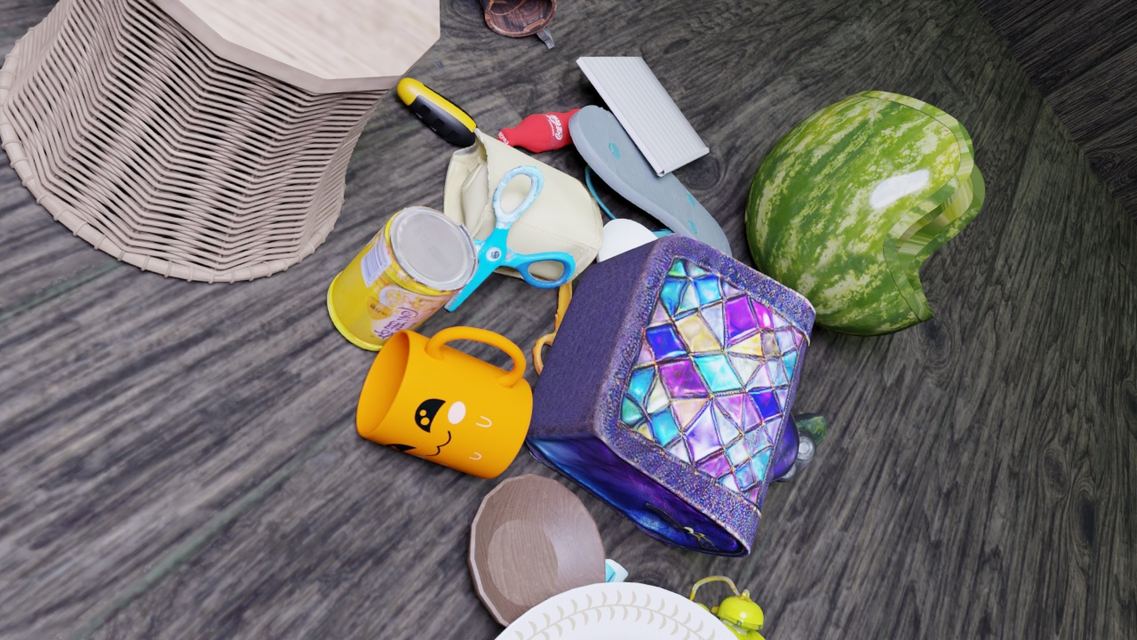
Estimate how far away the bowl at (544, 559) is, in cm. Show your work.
Edges: (471, 574), (593, 519)
True size across the line of sight ≈ 9.6 cm
Size in pixels = √((593 − 471)² + (574 − 519)²) = 134 px
Focal length ≈ 820 px
Depth = focal length × true size ÷ size in pixels = 820 × 9.6 ÷ 134 = 58.7 cm
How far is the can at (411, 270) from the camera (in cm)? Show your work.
Edges: (454, 222), (346, 339)
True size across the line of sight ≈ 11.1 cm
Size in pixels = √((454 − 346)² + (339 − 222)²) = 159 px
Depth = focal length × true size ÷ size in pixels = 820 × 11.1 ÷ 159 = 57.2 cm
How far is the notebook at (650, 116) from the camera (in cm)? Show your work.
Edges: (605, 56), (684, 165)
True size across the line of sight ≈ 14.9 cm
Size in pixels = √((684 − 605)² + (165 − 56)²) = 135 px
Depth = focal length × true size ÷ size in pixels = 820 × 14.9 ÷ 135 = 90.5 cm
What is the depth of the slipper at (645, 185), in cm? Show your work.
Edges: (579, 108), (730, 256)
True size across the line of sight ≈ 22.1 cm
Size in pixels = √((730 − 579)² + (256 − 108)²) = 211 px
Depth = focal length × true size ÷ size in pixels = 820 × 22.1 ÷ 211 = 85.9 cm
